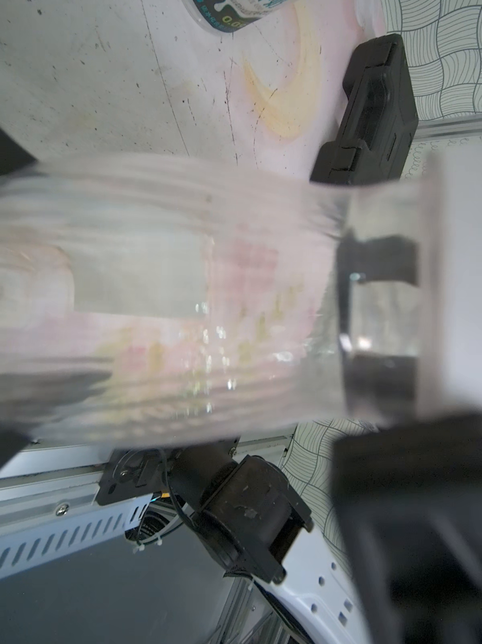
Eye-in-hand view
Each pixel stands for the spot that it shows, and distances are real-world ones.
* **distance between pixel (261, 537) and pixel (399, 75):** 23.7 inches
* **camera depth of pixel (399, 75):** 14.4 inches
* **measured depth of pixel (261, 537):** 10.0 inches
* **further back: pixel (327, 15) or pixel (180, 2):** Pixel (327, 15)
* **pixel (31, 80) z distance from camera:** 6.4 inches
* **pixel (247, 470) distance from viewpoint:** 11.1 inches
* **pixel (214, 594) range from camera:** 21.6 inches
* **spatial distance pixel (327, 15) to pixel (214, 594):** 37.2 inches
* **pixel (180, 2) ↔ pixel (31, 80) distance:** 5.6 inches
